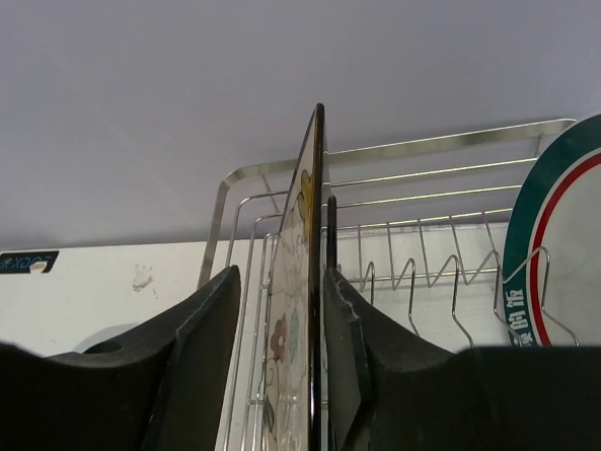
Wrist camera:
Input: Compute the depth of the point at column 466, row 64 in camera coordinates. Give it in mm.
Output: ~273 mm
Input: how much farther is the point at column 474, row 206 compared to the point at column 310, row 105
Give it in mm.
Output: ~78 mm
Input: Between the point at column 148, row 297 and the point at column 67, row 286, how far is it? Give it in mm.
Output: ~130 mm
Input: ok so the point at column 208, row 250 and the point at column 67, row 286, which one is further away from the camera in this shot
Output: The point at column 67, row 286
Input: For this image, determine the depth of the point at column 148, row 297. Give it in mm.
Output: ~457 mm
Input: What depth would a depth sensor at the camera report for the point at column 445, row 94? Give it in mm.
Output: ~297 mm
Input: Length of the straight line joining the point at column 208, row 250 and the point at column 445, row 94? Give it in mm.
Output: ~223 mm
